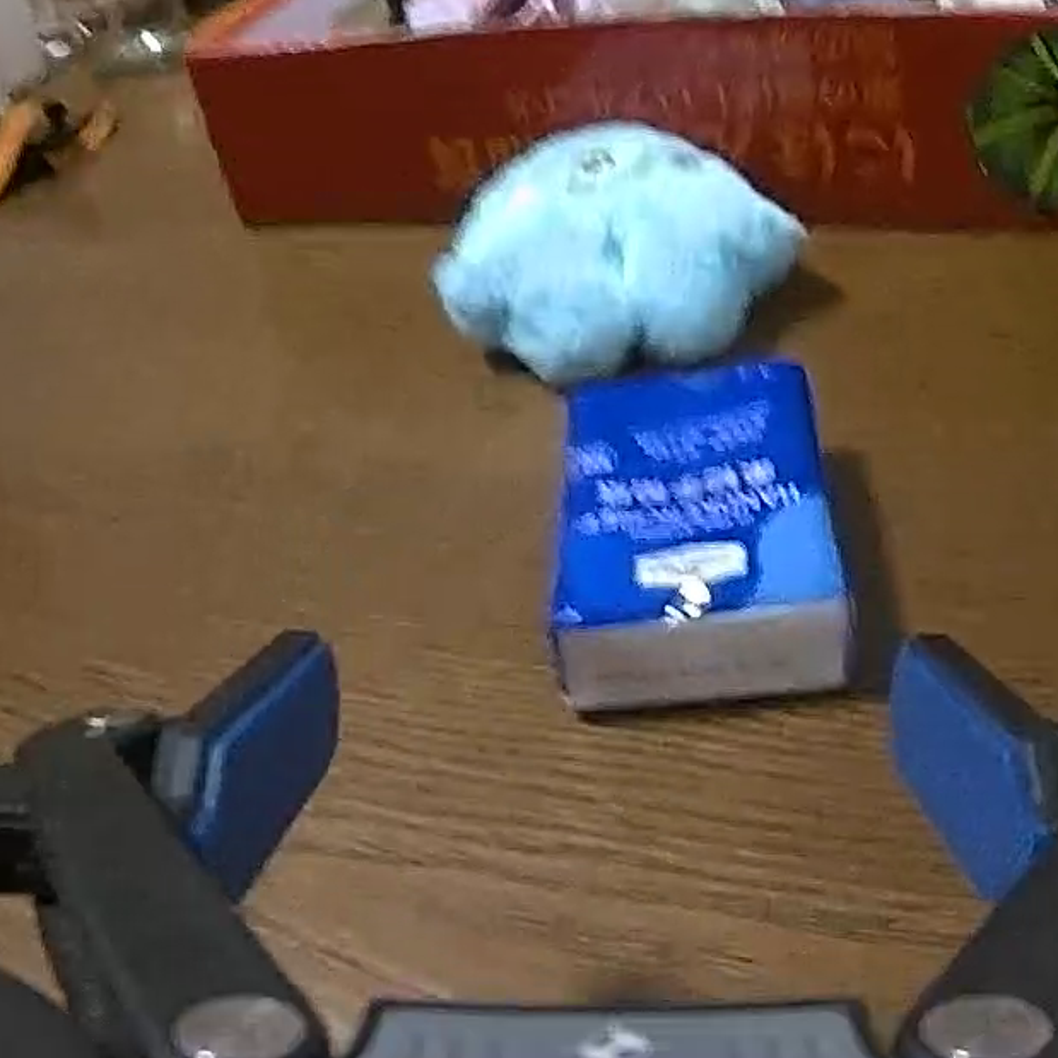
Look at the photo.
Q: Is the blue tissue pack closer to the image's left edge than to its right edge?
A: No
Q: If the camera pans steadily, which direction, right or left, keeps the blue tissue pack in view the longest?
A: Right
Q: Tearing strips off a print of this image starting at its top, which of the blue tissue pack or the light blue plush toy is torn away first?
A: The light blue plush toy
